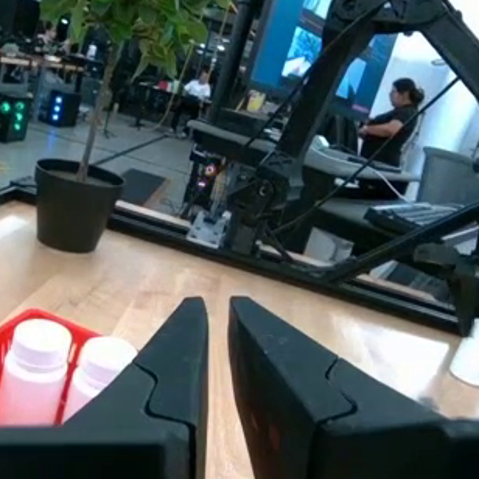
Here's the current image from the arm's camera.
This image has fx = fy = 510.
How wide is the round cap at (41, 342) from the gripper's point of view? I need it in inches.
About 1.4 in.
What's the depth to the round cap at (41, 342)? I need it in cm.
About 30.4 cm.
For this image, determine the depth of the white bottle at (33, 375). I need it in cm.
About 29.7 cm.
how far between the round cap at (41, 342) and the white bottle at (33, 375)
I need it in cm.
About 1.9 cm.
